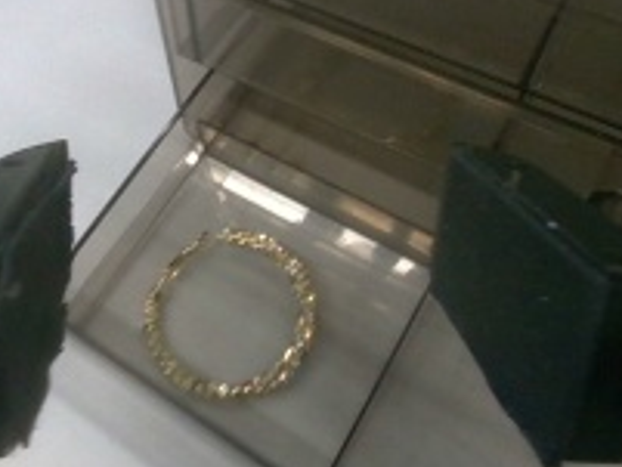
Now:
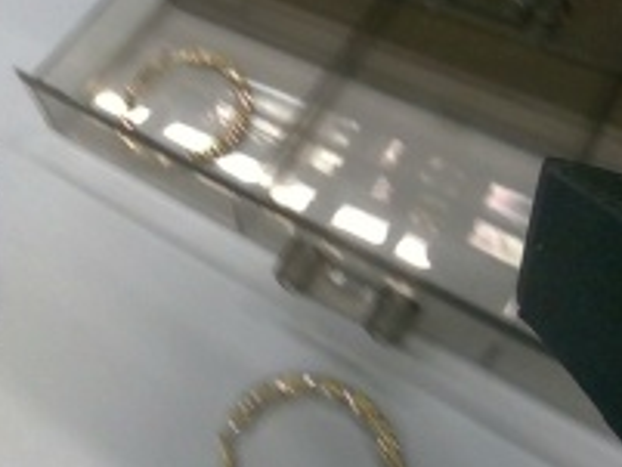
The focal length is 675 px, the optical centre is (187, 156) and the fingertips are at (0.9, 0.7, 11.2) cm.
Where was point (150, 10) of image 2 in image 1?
[178, 164]
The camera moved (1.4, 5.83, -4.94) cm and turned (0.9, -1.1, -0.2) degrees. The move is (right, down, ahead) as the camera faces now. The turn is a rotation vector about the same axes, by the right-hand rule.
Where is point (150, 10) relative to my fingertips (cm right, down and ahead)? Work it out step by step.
Same point in image 1: (178, 164)
Lens distortion: small
Corrected for the turn = (178, 164) rotated by (-0.9, 1.1, 0.2) degrees = (191, 175)
Disparity in y = 175 - 10 = 165 px
Pixels from centre = 175 - 156 = 19 px
Depth = (focal length * move down - pixels from centre * move ahead) / disparity = (675 * 5.83 - 19 * (-4.94)) / 165 = (3935.25 - (-93.86)) / 165 = 4029.11 / 165 = 24.4 cm
Right of the camera = (x - centre x) * depth / focal length = (150 - 187) * 24.4 / 675 = -1.3 cm
Down from the camera = (y - centre y) * depth / focal length = (10 - 156) * 24.4 / 675 = -5.3 cm
Offset = (right, down, depth) - fingertips = (-1.3, -5.3, 24.4) - (0.9, 0.7, 11.2) = (-2.2, -6.0, 13.2) cm
Between the fingers? no
